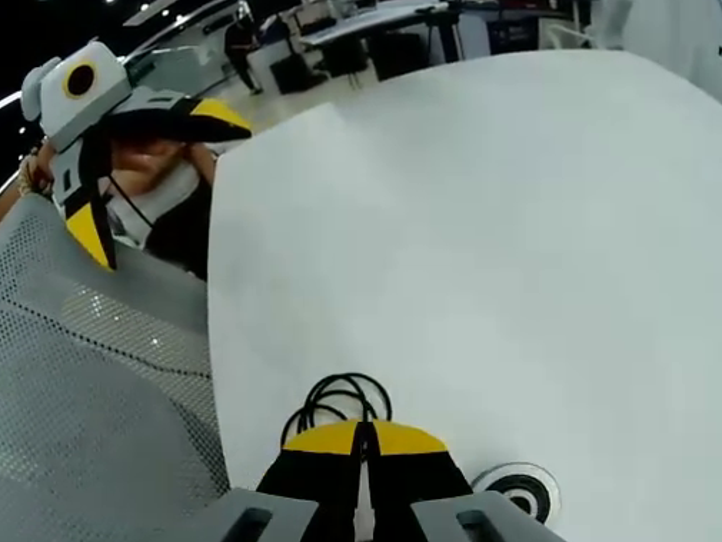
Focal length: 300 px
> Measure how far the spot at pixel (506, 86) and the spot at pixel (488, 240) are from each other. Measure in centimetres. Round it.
30 cm
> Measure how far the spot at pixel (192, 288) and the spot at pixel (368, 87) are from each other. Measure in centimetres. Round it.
40 cm
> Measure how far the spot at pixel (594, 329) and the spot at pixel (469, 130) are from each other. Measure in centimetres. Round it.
23 cm
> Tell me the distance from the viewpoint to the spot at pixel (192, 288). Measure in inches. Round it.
9 in
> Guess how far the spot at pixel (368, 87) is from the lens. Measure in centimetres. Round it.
42 cm
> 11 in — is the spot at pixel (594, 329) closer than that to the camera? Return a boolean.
True
